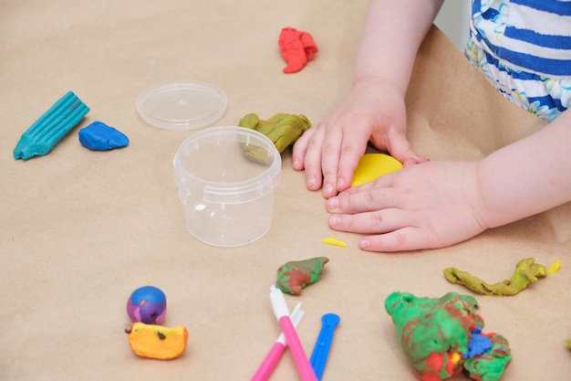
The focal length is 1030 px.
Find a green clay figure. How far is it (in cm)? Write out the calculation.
Location: (501, 287)
Opposite edges: (448, 280), (546, 274)
Span in the image = sqrt((546 - 448)^2 + (280 - 274)^2) = 98 px
Real span ≈ 6.0 cm
Distance = focal length * real span / span in the image = 1030 * 6.0 / 98 = 63.1 cm
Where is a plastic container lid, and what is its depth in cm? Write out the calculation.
Location: (181, 106)
Opposite edges: (137, 108), (226, 103)
Span in the image = sqrt((226 - 137)^2 + (108 - 103)^2) = 89 px
Real span ≈ 6.9 cm
Distance = focal length * real span / span in the image = 1030 * 6.9 / 89 = 79.9 cm
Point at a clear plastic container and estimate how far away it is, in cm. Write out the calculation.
Location: (227, 184)
Opposite edges: (226, 126), (229, 246)
Span in the image = sqrt((229 - 226)^2 + (246 - 126)^2) = 120 px
Real span ≈ 8.0 cm
Distance = focal length * real span / span in the image = 1030 * 8.0 / 120 = 68.7 cm
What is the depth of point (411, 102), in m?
0.796
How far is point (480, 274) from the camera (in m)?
0.640
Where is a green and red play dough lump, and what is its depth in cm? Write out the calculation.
Location: (299, 274)
Opposite edges: (275, 285), (328, 259)
Span in the image = sqrt((328 - 275)^2 + (285 - 259)^2) = 59 px
Real span ≈ 3.5 cm
Distance = focal length * real span / span in the image = 1030 * 3.5 / 59 = 61.1 cm
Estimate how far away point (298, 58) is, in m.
0.831
